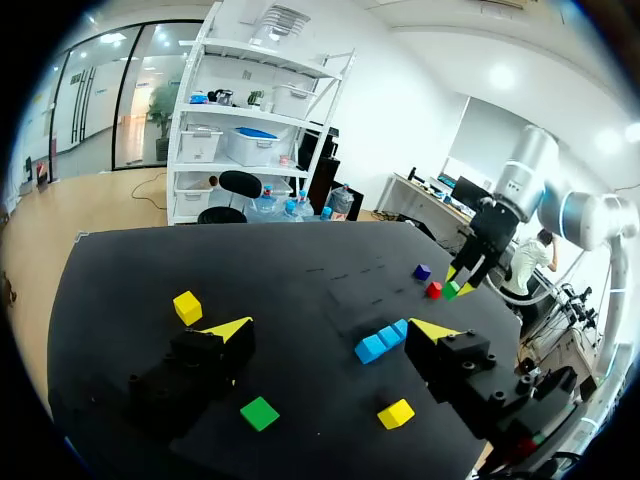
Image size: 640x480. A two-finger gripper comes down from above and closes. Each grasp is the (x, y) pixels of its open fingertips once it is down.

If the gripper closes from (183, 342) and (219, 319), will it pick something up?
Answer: No

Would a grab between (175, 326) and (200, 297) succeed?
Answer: Yes

